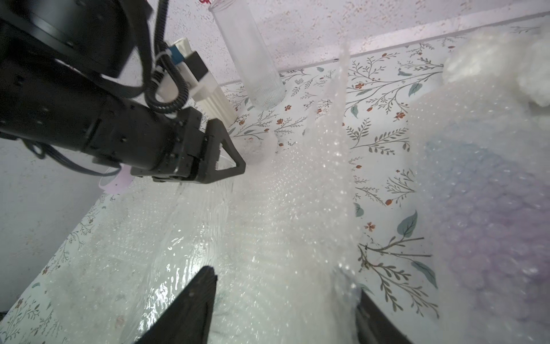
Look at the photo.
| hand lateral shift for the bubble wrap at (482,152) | 16.9 centimetres right. |
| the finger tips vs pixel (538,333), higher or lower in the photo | Higher. |
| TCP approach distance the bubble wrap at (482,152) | 8.3 centimetres. |
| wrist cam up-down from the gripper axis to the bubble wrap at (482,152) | 2.9 centimetres up. |
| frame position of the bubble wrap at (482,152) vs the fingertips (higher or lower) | Higher. |
